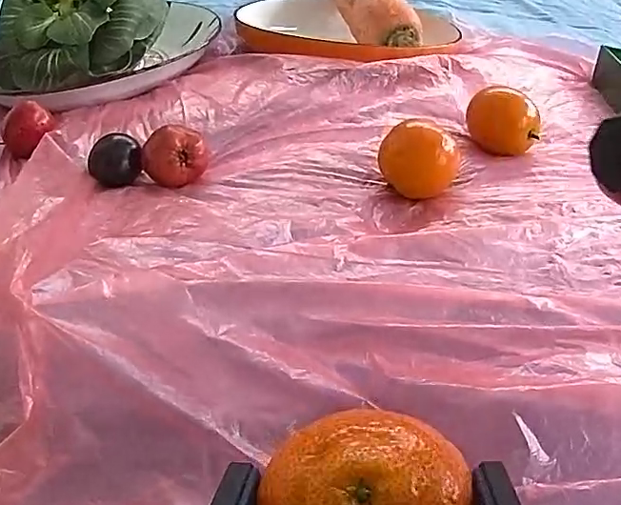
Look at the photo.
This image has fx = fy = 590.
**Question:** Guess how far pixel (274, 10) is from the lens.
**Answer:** 46.1 centimetres.

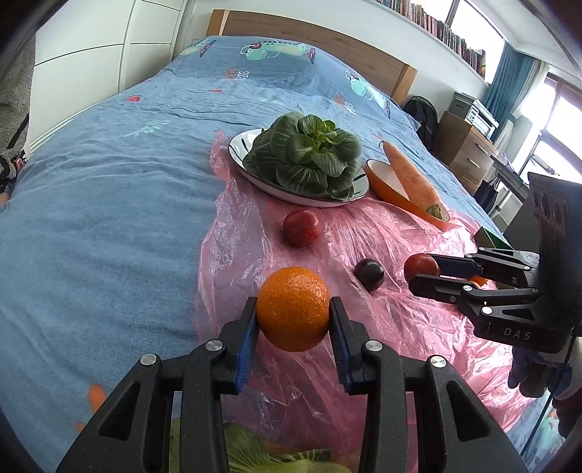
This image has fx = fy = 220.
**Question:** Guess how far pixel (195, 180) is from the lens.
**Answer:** 19.9 centimetres.

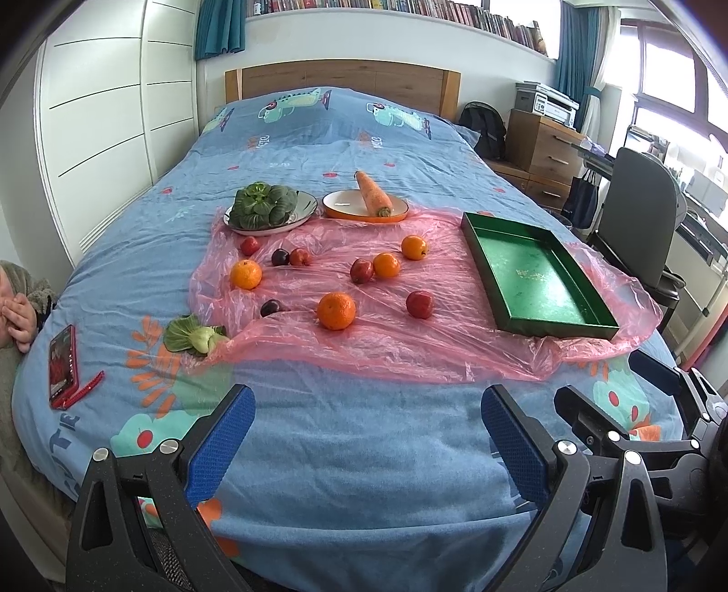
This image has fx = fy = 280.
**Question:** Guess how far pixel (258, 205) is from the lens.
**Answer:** 43.0 centimetres.

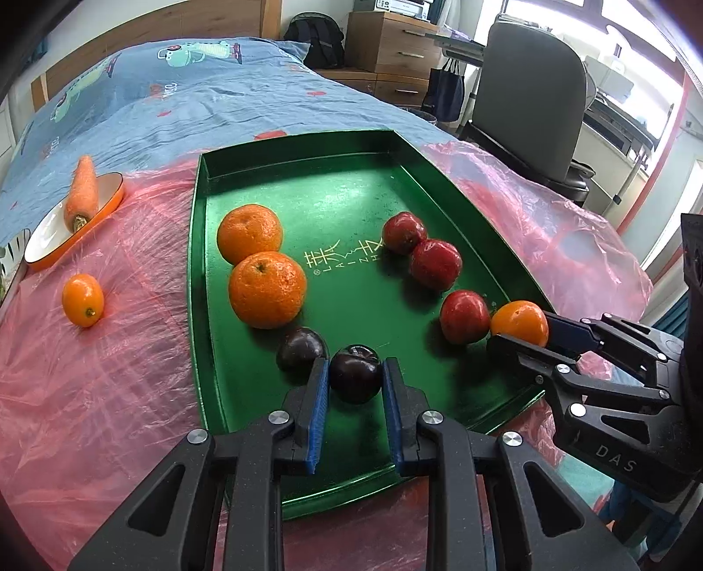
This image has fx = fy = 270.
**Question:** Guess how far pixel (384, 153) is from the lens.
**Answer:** 28.8 centimetres.

